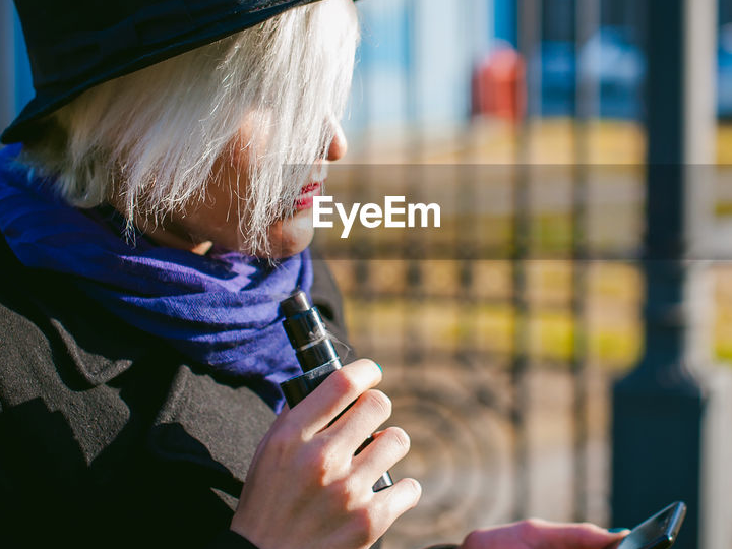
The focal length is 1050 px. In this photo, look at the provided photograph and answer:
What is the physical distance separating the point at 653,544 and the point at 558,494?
10.3 ft

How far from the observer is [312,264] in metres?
1.65

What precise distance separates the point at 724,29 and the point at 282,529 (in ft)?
62.0

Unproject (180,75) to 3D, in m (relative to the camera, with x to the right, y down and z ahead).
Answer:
(-0.22, -0.24, 1.29)

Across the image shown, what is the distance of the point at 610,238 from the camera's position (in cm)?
454

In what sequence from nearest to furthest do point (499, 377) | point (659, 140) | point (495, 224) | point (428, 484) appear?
point (659, 140) < point (428, 484) < point (499, 377) < point (495, 224)

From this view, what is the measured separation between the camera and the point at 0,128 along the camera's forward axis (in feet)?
17.6

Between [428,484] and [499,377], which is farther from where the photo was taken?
[499,377]

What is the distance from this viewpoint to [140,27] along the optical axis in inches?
47.6

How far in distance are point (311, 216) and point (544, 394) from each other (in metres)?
4.34

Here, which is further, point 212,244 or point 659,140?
point 659,140

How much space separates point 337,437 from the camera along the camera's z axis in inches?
43.7

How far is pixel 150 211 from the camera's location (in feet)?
4.42

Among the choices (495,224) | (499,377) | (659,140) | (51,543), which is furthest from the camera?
(495,224)

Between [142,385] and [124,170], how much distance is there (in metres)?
0.26

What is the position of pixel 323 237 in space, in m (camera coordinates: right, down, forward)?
(-0.13, -0.12, 3.37)

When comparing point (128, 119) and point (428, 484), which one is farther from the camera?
point (428, 484)

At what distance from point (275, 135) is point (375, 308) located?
537 cm

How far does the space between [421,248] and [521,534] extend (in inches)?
99.8

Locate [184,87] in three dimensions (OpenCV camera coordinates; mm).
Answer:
(-217, -225, 1283)

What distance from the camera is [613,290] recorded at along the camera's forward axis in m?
7.30

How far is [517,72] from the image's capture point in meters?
4.15

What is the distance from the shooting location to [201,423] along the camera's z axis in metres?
1.29
